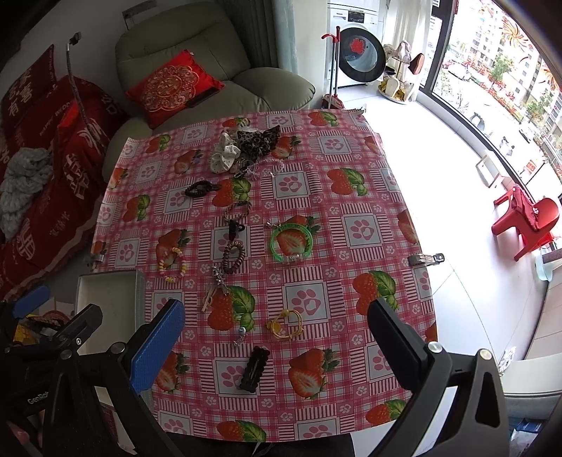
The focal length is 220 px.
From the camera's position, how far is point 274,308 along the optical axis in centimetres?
34.6

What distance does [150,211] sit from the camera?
0.448 meters

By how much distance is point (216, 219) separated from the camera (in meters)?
0.424

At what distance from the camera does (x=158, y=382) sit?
29.3cm

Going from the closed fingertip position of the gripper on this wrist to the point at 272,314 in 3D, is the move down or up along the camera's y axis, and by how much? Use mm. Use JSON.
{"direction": "down", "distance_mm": 86}

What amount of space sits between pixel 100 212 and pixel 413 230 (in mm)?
777

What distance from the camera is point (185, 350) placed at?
321 millimetres

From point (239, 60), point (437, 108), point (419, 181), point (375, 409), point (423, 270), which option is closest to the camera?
point (375, 409)

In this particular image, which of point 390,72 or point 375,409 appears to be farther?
point 390,72

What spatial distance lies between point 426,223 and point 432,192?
26.5 centimetres

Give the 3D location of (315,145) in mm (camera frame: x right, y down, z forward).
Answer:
(101, -236, 497)

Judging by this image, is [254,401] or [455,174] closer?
[254,401]

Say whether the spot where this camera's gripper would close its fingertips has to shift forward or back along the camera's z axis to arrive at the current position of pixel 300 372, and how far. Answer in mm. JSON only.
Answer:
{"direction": "forward", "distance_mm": 168}

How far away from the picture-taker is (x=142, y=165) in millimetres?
525

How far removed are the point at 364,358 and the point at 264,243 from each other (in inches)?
10.68

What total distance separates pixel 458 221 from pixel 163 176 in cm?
156.1

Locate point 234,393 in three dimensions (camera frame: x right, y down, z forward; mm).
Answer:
(-68, 254, 288)

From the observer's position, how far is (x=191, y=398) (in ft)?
0.930

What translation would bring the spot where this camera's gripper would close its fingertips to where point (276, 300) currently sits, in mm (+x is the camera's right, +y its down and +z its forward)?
(0, 64, 223)

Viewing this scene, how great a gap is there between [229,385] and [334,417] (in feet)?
0.610

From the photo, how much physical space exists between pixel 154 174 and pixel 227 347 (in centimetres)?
47.2

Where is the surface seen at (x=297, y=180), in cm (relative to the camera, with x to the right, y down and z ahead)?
(4.7, -12.8, 45.0)

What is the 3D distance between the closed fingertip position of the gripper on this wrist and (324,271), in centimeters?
25.1

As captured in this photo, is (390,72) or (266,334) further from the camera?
(390,72)

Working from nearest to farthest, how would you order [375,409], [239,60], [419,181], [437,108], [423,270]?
[375,409] → [423,270] → [239,60] → [419,181] → [437,108]

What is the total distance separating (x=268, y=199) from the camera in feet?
1.431

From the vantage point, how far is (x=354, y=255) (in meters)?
0.373
